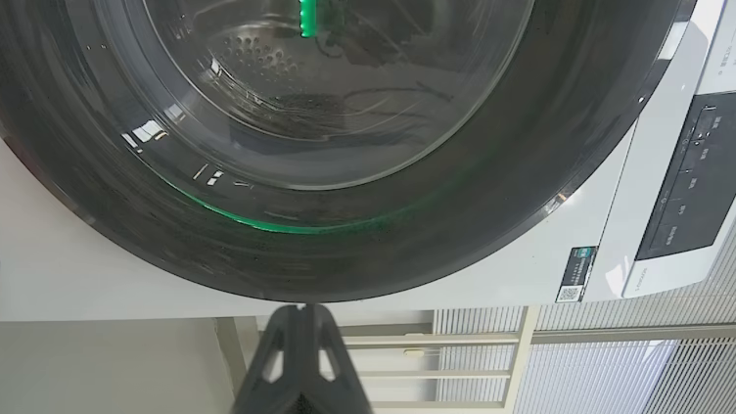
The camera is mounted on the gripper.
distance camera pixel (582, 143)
About 34.7cm
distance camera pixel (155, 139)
About 35.6cm
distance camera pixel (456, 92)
About 37.2cm
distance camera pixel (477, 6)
About 36.2cm
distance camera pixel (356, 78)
About 40.1cm
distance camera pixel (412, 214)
About 37.9cm
